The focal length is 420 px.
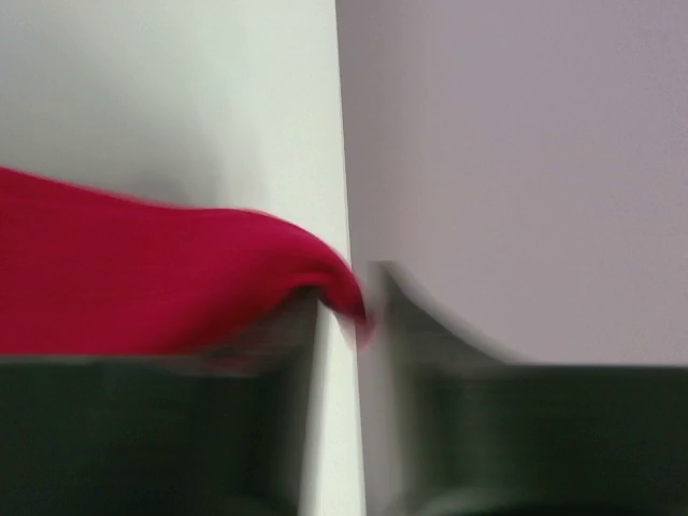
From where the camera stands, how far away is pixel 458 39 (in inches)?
8.61

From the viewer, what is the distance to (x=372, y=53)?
239 millimetres

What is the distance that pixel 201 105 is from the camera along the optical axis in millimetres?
137

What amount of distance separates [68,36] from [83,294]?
0.208 ft

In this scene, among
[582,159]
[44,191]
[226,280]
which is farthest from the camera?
[582,159]

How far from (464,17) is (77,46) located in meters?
0.18

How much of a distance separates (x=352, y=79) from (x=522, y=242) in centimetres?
13.8

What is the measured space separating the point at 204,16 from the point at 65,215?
0.08 m

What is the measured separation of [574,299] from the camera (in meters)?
0.24

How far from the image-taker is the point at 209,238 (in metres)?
0.14

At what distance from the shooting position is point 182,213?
0.13 m

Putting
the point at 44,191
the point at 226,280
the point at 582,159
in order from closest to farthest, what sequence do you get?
the point at 44,191, the point at 226,280, the point at 582,159

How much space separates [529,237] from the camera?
0.24m

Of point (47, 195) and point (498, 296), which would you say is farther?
point (498, 296)

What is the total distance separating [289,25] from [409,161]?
0.359 feet

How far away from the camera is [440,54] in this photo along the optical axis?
0.739 feet

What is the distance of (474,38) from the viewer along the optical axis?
0.707ft

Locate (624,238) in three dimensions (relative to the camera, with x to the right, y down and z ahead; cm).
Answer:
(14.7, -1.2, 22.2)

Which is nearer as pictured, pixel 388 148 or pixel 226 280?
pixel 226 280

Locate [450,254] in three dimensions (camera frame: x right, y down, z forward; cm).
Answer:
(6.5, -0.4, 26.8)

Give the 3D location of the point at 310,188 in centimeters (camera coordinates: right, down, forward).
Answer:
(-1.9, -3.5, 20.5)

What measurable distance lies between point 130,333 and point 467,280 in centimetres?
20.7

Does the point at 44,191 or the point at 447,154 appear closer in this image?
the point at 44,191
